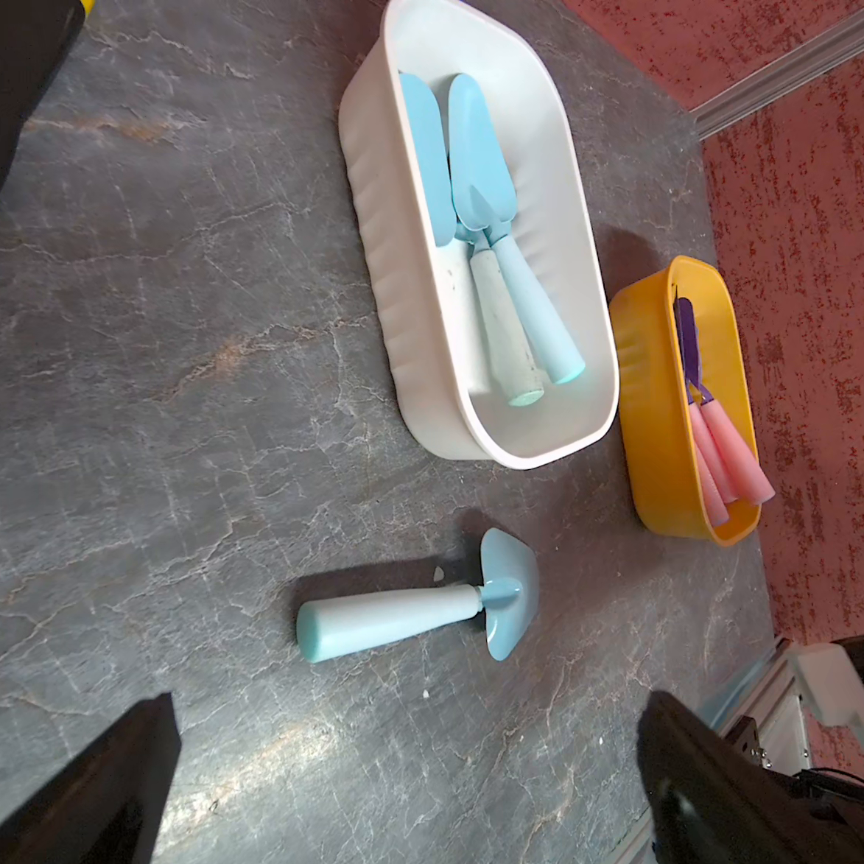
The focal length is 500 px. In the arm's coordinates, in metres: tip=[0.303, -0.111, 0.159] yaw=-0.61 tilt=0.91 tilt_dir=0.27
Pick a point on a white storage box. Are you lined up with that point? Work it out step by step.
White storage box: pixel (392, 253)
Going straight down, the gripper lands at: (177, 621)
Error right in the picture ≈ 0.084 m
Error up in the picture ≈ 0.172 m
Picture right, in the arm's axes = (cos(yaw), sin(yaw)) = (cos(-0.61), sin(-0.61)) = (0.820, -0.573)
Picture up, in the arm's axes = (-sin(yaw), cos(yaw)) = (0.573, 0.820)
Move = error right × picture right + error up × picture up = 0.084 × (0.820, -0.573) + 0.172 × (0.573, 0.820) = (0.167, 0.093) m
New position = tip + move = (0.303, -0.111) + (0.167, 0.093) = (0.470, -0.018) m
Length of the move = √(0.167² + 0.093²) = 0.191 m
Lined up (within 0.02 m)? 0.191 ≥ 0.02, so no
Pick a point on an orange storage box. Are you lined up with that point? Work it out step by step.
Orange storage box: pixel (651, 426)
Going straight down, the gripper lands at: (177, 621)
Error right in the picture ≈ 0.375 m
Error up in the picture ≈ 0.123 m
Picture right, in the arm's axes = (cos(yaw), sin(yaw)) = (cos(-0.61), sin(-0.61)) = (0.820, -0.573)
Picture up, in the arm's axes = (-sin(yaw), cos(yaw)) = (0.573, 0.820)
Move = error right × picture right + error up × picture up = 0.375 × (0.820, -0.573) + 0.123 × (0.573, 0.820) = (0.378, -0.114) m
New position = tip + move = (0.303, -0.111) + (0.378, -0.114) = (0.681, -0.225) m
Length of the move = √(0.378² + (-0.114)²) = 0.395 m
Lined up (within 0.02 m)? 0.395 ≥ 0.02, so no
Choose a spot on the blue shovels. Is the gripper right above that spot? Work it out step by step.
Blue shovels: pixel (473, 160)
Going straight down, the gripper lands at: (177, 621)
Error right in the picture ≈ 0.157 m
Error up in the picture ≈ 0.264 m
Picture right, in the arm's axes = (cos(yaw), sin(yaw)) = (cos(-0.61), sin(-0.61)) = (0.820, -0.573)
Picture up, in the arm's axes = (-sin(yaw), cos(yaw)) = (0.573, 0.820)
Move = error right × picture right + error up × picture up = 0.157 × (0.820, -0.573) + 0.264 × (0.573, 0.820) = (0.280, 0.127) m
New position = tip + move = (0.303, -0.111) + (0.280, 0.127) = (0.583, 0.016) m
Length of the move = √(0.280² + 0.127²) = 0.307 m
Lined up (within 0.02 m)? 0.307 ≥ 0.02, so no
